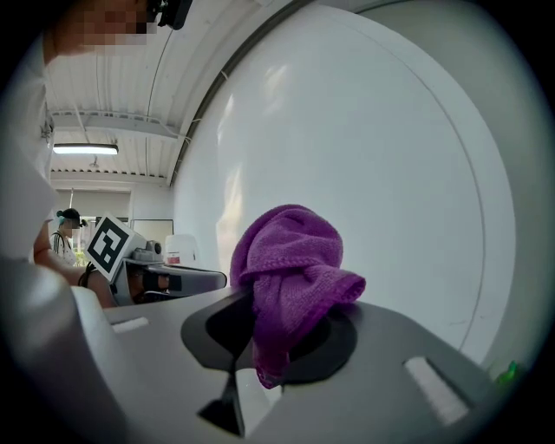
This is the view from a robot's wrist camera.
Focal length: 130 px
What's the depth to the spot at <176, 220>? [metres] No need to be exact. 2.24 m, roughly.
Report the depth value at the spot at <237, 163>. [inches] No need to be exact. 24 in.
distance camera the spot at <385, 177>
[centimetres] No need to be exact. It's roughly 22 cm from the lens.
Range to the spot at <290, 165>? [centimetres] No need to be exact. Approximately 38 cm.
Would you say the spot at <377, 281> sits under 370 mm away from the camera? yes
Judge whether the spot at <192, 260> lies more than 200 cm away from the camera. no
